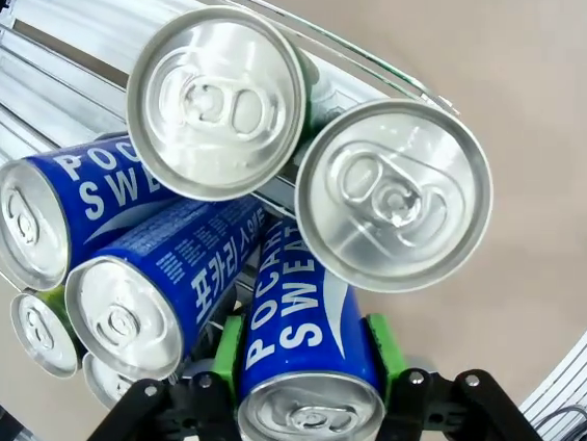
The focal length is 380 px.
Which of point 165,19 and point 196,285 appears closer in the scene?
point 196,285

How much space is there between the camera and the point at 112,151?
0.149m

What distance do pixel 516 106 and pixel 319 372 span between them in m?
0.207

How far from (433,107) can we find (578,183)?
8.21 inches

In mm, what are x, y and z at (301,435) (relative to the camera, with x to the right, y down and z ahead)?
(2, 75, 115)

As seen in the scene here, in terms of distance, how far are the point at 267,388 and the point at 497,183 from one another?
19.9cm

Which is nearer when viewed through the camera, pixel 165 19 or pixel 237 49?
pixel 237 49

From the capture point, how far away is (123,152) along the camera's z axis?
0.154 m

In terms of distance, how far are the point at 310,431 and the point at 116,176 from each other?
4.81 inches

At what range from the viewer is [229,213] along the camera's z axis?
7.23 inches

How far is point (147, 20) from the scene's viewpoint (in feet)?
0.716

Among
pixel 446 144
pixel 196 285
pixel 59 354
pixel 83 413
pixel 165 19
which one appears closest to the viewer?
pixel 446 144

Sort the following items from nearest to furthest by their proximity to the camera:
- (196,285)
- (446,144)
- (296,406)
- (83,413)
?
(446,144), (296,406), (196,285), (83,413)

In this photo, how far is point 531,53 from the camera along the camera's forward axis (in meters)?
0.191

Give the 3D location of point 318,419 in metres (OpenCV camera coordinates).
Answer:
(0.008, 0.066, 0.112)

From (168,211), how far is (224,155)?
0.235 feet

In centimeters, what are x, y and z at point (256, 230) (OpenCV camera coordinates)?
(-2.1, 0.6, 21.3)

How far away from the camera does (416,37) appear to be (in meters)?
0.202

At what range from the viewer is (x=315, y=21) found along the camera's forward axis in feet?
0.685

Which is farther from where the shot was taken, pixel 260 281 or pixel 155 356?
pixel 260 281

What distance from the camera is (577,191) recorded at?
0.696ft

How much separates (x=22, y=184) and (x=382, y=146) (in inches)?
5.01

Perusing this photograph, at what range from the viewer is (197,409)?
9.3 centimetres
